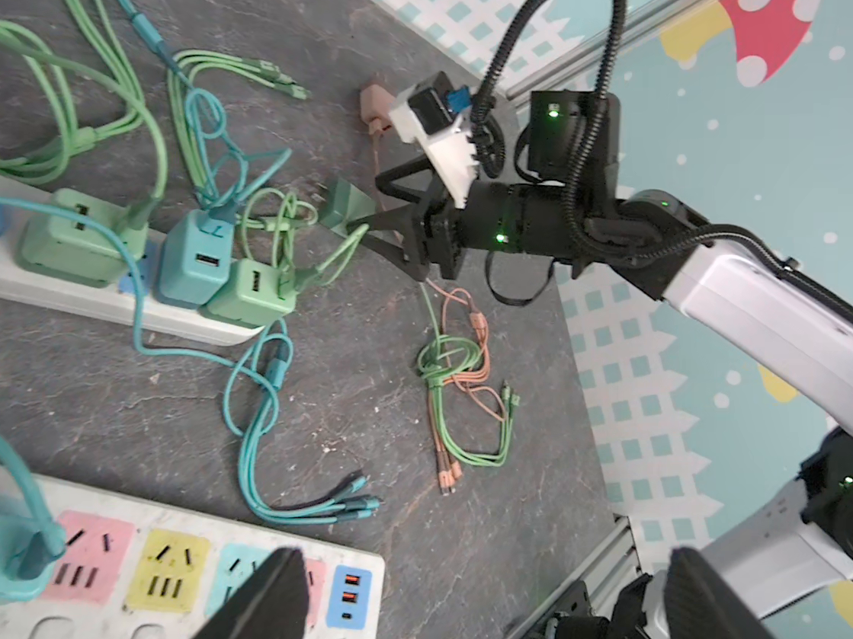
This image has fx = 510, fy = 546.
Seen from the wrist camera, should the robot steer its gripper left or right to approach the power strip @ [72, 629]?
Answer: left
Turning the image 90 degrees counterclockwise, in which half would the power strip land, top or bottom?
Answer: bottom
